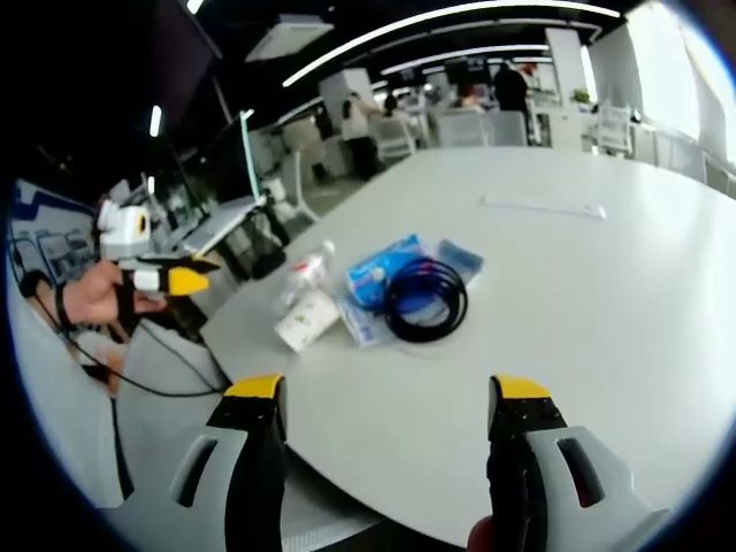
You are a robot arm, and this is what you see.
What depth does the camera see point (556, 204) at in feet?
1.4 ft.
Distance of point (375, 125) from the lens in feet?
8.9 ft.
How much further from the lens than point (523, 238) is point (336, 66) in feet?
9.3 ft.
Not the pixel distance, the real one: how far is point (420, 277) from point (556, 204) in feet?
1.2 ft.
How big is the depth gap between point (369, 60) and point (420, 277) in feet?
8.5 ft.
